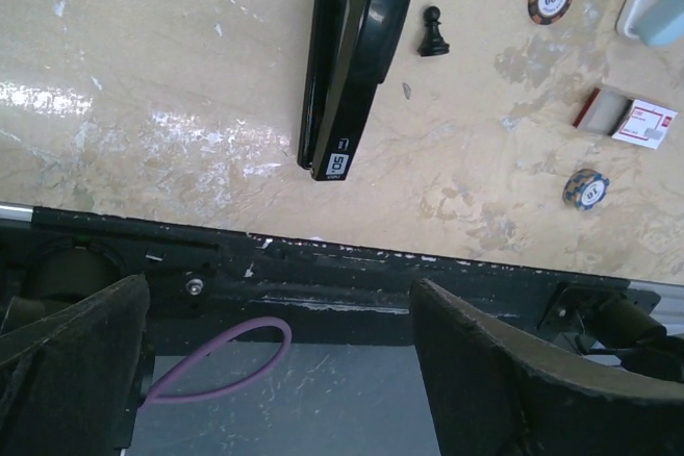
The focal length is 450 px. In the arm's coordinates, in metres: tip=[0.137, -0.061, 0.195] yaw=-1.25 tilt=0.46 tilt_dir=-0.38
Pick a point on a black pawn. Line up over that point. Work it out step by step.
Black pawn: at (434, 47)
Spot straight below the gripper: (205, 118)
Error right in the image: about 0.160 m
Error up in the image: about 0.045 m
Image right, in the arm's axes = (cos(yaw), sin(yaw)) = (cos(-1.25), sin(-1.25)) = (0.315, -0.949)
Image up, in the arm's axes = (-sin(yaw), cos(yaw)) = (0.949, 0.315)
Move = error right * image right + error up * image up = 0.160 * (0.315, -0.949) + 0.045 * (0.949, 0.315) = (0.093, -0.138) m
Goal = tip + move = (0.137, -0.061) + (0.093, -0.138) = (0.230, -0.199) m
Length of the move = sqrt(0.093^2 + (-0.138)^2) = 0.166 m
Lined up already (within 0.02 m)? 0.166 >= 0.02, so no
